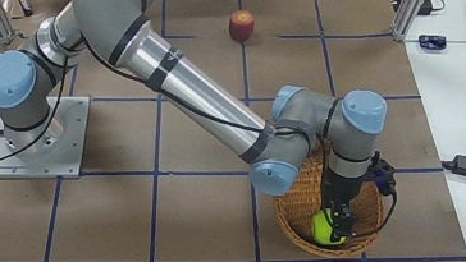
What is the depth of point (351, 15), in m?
1.464
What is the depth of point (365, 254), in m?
1.064
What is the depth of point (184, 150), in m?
1.219
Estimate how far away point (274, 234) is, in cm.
109.6
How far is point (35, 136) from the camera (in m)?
1.144
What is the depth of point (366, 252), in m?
1.059
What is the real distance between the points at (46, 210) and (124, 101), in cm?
37.7
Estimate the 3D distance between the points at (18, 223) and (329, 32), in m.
1.049
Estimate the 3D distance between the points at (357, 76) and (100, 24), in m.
0.872
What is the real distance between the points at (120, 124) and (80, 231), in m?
0.324
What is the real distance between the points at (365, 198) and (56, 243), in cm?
72.3
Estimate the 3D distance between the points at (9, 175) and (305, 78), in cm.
84.3
